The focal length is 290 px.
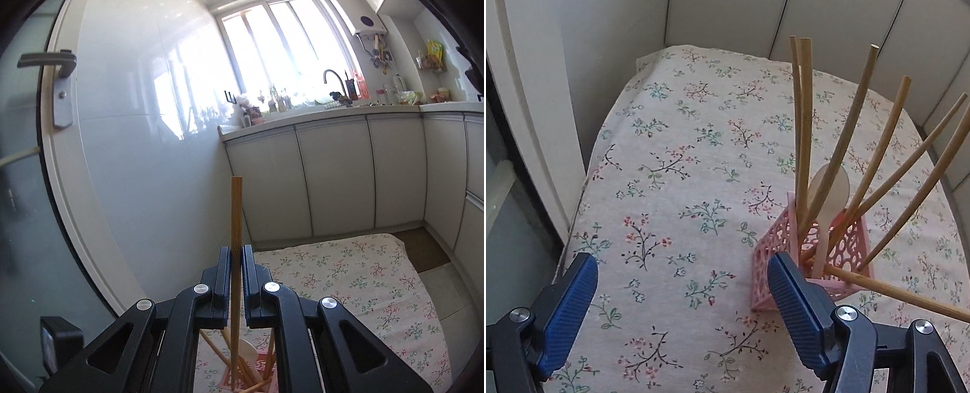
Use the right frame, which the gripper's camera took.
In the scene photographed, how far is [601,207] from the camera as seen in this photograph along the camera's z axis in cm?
27.9

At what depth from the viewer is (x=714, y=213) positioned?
1.058ft

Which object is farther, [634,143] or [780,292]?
[634,143]

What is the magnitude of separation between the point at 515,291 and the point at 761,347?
23.1cm

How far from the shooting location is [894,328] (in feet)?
0.248

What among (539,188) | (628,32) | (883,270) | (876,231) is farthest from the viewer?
(628,32)

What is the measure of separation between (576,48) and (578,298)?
18.23 inches

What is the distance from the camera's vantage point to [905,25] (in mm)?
793

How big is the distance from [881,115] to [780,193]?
37.5cm

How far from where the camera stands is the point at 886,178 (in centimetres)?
44.9

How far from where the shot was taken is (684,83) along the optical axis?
0.448m

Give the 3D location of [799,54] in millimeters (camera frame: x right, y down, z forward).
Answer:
(50, -90, 169)

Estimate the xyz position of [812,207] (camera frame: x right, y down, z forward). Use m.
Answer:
(0.061, 0.008, 0.202)

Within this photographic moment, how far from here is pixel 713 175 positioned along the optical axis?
14.14 inches

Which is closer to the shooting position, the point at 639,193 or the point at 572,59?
the point at 639,193

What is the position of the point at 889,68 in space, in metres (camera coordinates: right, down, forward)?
(0.668, -0.489, 0.949)

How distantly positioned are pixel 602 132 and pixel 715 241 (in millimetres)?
221

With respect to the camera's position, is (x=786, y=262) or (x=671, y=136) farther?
(x=671, y=136)

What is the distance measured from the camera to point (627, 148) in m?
0.327

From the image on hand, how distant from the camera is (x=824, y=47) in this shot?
93.6cm

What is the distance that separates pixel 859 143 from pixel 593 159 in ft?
1.418

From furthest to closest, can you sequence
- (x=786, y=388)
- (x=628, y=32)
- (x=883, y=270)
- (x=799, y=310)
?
(x=628, y=32) > (x=883, y=270) > (x=786, y=388) > (x=799, y=310)

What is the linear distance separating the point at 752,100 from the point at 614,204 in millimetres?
297
